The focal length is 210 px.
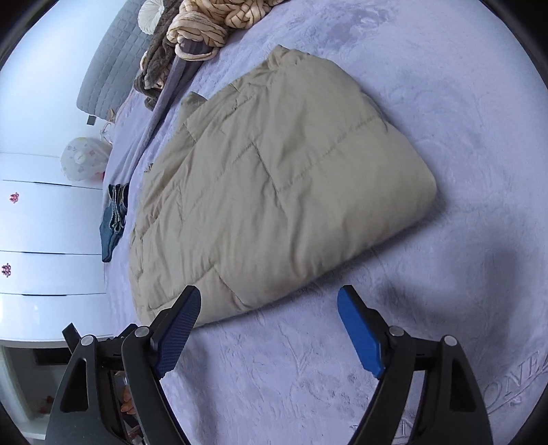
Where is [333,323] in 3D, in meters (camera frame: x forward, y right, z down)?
(0.175, 0.060, 0.082)

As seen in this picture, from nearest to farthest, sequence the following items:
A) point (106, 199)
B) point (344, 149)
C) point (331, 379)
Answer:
point (344, 149)
point (331, 379)
point (106, 199)

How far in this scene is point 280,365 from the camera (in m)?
0.209

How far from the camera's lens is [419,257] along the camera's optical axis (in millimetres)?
131

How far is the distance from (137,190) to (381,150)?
2.188 feet

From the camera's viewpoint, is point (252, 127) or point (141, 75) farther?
point (141, 75)

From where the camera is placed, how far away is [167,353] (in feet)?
0.234

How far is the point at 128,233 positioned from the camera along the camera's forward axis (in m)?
0.585

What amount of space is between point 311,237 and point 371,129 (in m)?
0.079

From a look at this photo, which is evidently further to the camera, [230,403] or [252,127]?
[230,403]

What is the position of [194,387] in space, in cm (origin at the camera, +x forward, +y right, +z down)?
(32.1, -14.5, 30.3)

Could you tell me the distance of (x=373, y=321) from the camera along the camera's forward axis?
0.264ft

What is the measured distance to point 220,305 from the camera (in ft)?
0.628

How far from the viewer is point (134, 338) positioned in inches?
2.60

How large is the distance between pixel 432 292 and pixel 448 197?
0.073 m

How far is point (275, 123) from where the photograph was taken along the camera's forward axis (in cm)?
15.7

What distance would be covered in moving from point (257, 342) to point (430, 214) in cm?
22.8
